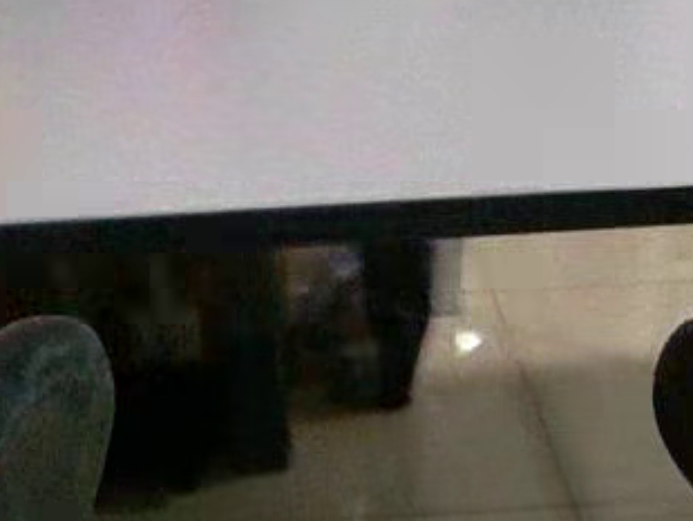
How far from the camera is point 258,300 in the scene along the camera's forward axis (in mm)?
1057

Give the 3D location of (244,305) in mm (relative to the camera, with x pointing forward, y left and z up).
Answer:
(1058, 120, -55)

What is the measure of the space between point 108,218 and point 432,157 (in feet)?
0.381

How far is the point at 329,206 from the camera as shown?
11.91 inches

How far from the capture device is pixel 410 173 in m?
0.317

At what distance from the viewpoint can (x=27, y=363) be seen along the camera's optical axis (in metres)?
0.082

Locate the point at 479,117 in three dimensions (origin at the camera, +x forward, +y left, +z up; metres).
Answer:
(0.361, -0.053, 0.056)

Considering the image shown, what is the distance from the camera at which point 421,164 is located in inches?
12.75

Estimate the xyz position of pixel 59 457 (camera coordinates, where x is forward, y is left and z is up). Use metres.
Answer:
(0.083, 0.027, -0.019)

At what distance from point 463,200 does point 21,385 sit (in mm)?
241

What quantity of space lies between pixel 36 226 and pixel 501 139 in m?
0.171

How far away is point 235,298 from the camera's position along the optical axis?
1.055 metres

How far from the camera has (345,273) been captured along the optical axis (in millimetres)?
1242

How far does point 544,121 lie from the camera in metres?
0.358

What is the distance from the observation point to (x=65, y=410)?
0.086 m
